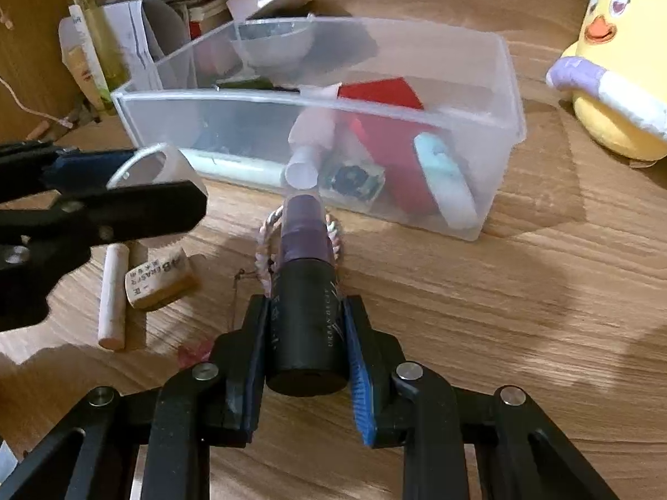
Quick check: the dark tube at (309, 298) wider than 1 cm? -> Yes.
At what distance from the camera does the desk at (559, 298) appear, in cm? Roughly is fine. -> It's 14 cm away.
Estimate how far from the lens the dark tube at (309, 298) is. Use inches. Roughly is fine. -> Looks like 4 in.
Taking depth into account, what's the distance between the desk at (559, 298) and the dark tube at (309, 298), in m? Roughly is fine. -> 0.14 m or so.
